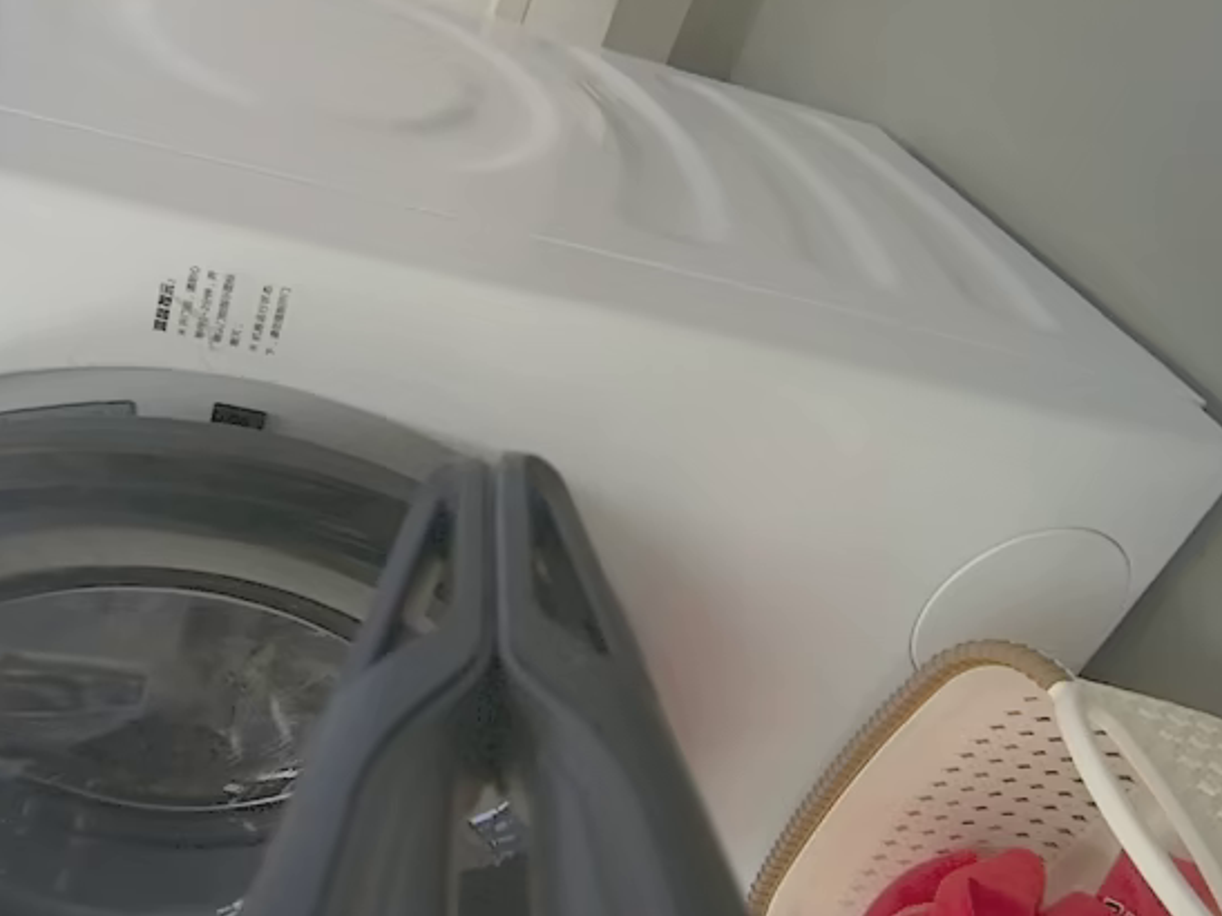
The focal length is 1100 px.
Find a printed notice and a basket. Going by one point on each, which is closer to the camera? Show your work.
Printed notice: at (224, 309), depth ~ 37.9 cm
Basket: at (1008, 756), depth ~ 48.3 cm
Comparison: 37.9 < 48.3
Answer: printed notice
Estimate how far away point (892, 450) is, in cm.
43.5
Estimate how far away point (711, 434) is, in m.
0.424
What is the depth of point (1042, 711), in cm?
46.6
